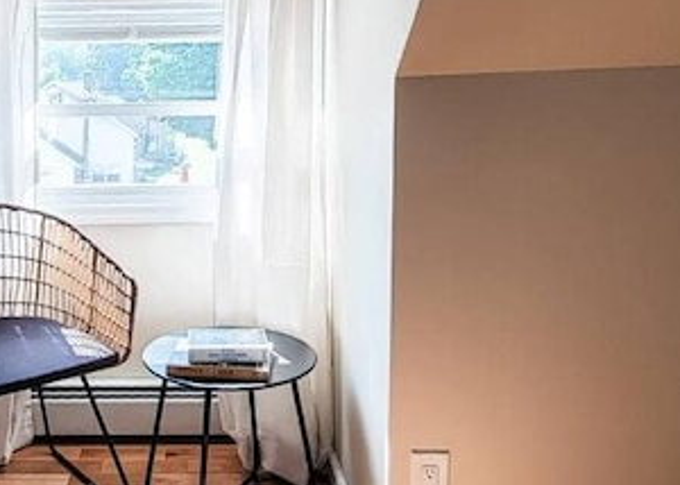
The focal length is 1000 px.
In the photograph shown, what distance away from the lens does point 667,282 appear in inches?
79.3

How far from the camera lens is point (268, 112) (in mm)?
3008

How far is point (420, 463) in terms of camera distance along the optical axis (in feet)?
6.62

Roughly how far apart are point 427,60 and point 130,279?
1.33 meters

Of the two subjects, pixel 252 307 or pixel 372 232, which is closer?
pixel 372 232

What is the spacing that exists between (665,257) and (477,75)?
527mm

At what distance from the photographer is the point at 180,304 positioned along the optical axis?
3298 millimetres

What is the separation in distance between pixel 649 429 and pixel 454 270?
1.71 ft

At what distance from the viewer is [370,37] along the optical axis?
232 centimetres

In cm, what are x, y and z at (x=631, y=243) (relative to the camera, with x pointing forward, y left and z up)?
(201, -58, 0)

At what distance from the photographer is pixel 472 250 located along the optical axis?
6.55 feet

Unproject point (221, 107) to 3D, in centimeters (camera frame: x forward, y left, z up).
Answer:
(302, 36, 40)

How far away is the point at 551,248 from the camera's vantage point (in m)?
2.00

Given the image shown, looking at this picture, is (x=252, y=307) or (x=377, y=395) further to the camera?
(x=252, y=307)

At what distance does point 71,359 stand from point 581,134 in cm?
138

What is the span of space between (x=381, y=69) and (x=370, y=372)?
699 millimetres

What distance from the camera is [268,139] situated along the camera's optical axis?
3000 mm

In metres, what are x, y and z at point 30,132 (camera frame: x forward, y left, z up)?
(3.12, 0.95, 0.34)

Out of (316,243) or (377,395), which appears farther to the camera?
(316,243)

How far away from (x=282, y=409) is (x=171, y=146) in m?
0.96

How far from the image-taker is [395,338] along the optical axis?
6.59ft
